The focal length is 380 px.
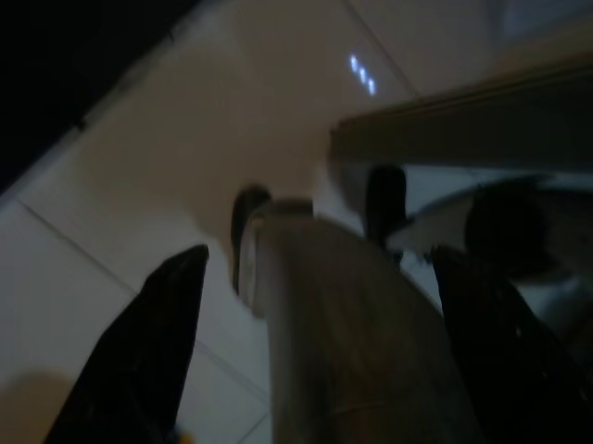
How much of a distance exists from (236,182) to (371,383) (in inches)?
19.71

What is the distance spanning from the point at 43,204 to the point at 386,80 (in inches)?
21.87

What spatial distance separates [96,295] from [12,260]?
0.395 feet

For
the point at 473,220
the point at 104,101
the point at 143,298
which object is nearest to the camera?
the point at 143,298

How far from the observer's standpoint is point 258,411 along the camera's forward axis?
66.0 cm

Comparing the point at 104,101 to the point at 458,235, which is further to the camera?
the point at 104,101

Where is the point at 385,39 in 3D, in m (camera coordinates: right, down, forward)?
(0.141, -0.293, 0.608)

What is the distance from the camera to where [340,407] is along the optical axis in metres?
0.102

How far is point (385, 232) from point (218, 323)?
30.4 centimetres

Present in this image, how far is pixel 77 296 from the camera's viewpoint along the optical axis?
1.828ft

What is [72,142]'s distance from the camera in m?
0.516

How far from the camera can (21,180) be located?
1.660 feet

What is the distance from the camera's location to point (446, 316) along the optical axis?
0.099 metres

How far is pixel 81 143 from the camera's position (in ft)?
1.709

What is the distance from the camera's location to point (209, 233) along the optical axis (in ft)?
1.911

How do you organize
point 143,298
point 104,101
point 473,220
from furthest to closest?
point 104,101
point 473,220
point 143,298

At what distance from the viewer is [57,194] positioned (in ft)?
1.726

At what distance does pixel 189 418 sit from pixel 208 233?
12.54 inches

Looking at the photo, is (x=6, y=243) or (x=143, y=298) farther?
(x=6, y=243)

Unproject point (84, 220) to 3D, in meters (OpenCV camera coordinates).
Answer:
(-0.313, 0.003, 0.543)

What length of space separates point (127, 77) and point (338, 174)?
1.118 feet

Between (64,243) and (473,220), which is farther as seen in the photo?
(64,243)

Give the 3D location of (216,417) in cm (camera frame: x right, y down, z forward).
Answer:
(-14.2, 34.3, 63.7)
